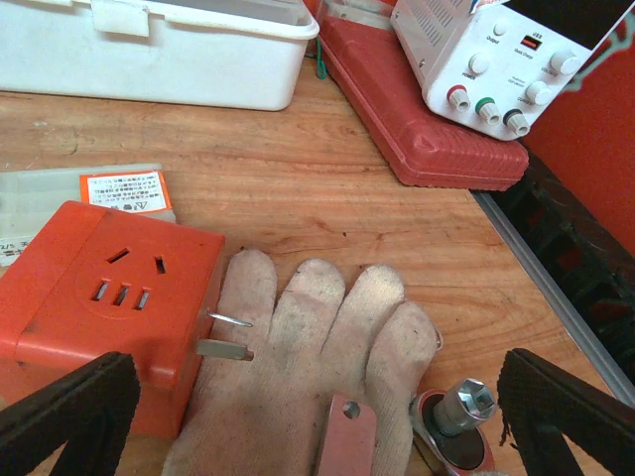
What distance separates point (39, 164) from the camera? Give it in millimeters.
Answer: around 224 millimeters
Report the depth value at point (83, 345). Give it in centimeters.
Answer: around 10.5 centimeters
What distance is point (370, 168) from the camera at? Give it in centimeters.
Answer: around 30.6 centimeters
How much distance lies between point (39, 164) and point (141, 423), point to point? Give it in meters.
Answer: around 0.174 meters
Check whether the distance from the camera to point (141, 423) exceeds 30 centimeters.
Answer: no
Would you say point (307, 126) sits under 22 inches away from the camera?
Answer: yes
